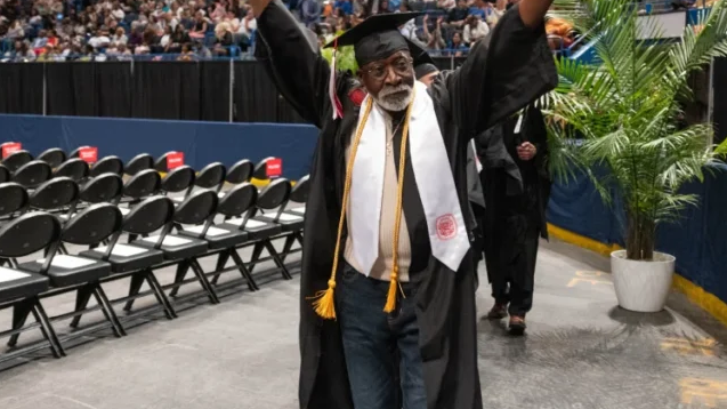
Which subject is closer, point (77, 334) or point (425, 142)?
point (425, 142)

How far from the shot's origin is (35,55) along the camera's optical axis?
1853 centimetres

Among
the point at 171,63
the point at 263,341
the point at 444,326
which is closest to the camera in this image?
the point at 444,326

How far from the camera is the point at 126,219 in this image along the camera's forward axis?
5595mm

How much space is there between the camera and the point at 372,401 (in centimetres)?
245

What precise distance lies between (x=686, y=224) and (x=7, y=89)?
14.7m

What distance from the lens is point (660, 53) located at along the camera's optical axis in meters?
5.87

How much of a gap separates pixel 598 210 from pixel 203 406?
5128 mm

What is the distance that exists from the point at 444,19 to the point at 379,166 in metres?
11.4

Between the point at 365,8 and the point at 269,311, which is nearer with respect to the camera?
the point at 269,311

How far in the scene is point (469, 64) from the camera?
7.64 ft

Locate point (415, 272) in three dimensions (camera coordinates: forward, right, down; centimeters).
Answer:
(233, 15, 20)

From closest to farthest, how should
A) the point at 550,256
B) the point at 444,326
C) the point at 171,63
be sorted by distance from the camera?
the point at 444,326
the point at 550,256
the point at 171,63

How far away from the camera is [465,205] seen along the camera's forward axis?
94.2 inches

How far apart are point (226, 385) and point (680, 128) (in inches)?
172

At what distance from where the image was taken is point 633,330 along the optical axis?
5353 millimetres

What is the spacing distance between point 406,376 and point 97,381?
2.66 metres

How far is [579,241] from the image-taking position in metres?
8.42

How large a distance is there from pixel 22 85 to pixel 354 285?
52.6ft

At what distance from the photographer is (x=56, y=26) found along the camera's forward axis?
21151mm

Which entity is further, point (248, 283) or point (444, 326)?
point (248, 283)

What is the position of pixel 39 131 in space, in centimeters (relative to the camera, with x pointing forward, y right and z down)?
(1576, -632, -142)

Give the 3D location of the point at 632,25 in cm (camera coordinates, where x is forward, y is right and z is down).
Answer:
(562, 191, -127)
